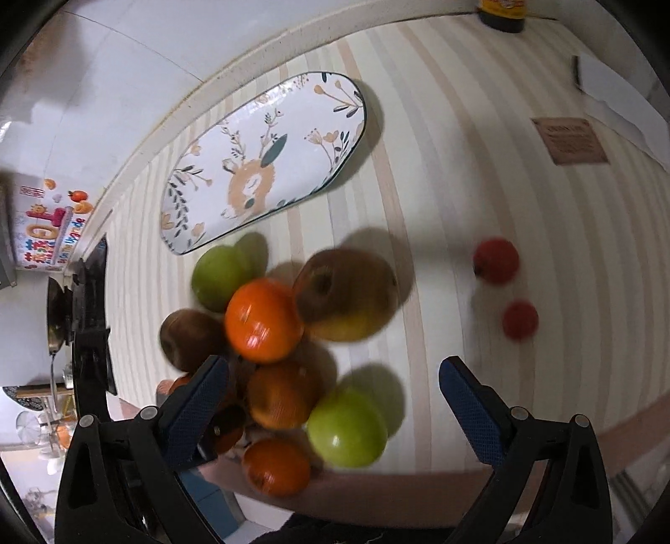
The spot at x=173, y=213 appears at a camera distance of 27.7 centimetres.
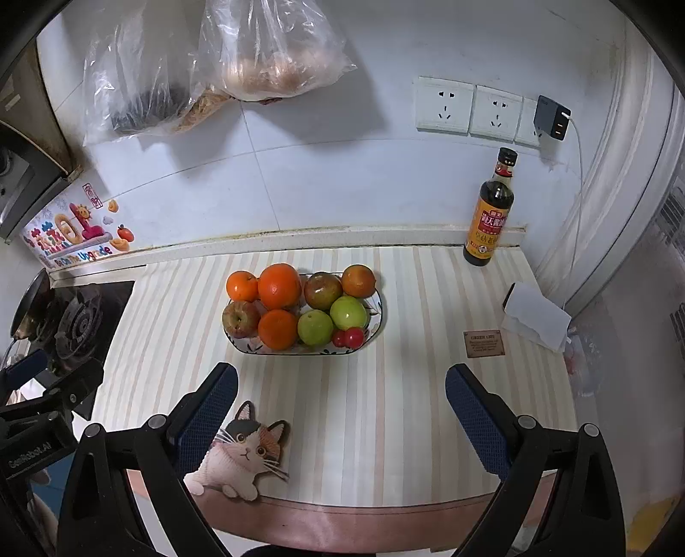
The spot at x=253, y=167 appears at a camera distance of 41.0 centimetres.
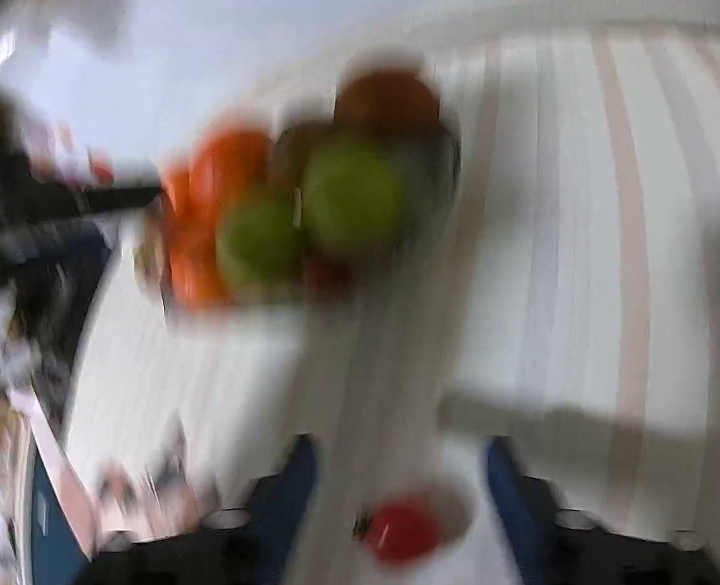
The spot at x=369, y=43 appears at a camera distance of 29.2 centimetres.
